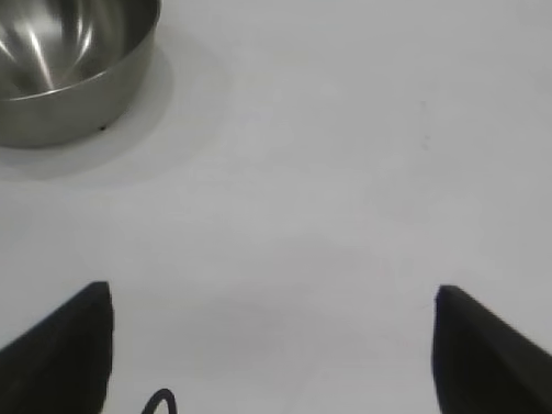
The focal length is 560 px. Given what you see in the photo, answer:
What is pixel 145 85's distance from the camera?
461 mm

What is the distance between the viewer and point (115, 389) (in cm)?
30.9

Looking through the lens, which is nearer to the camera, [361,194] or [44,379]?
[44,379]

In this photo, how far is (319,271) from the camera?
35.9 centimetres

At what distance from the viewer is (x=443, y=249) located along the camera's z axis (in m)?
0.374

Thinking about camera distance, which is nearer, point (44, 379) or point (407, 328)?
point (44, 379)

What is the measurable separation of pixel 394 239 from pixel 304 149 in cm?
9.8

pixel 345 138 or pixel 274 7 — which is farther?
pixel 274 7

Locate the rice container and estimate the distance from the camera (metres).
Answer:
[37,35], 0.466 metres

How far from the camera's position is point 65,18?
0.468 metres

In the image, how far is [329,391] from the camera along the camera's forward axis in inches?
12.37

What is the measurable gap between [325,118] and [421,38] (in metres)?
0.147

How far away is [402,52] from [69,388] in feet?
1.524

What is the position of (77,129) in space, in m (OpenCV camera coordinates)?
(-0.139, -0.055, 0.393)

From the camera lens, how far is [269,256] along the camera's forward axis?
0.364 m

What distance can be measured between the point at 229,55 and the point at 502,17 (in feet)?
0.895

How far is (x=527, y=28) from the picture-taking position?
21.08 inches

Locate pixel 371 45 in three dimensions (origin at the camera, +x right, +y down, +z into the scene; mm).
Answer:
(87, -147, 508)
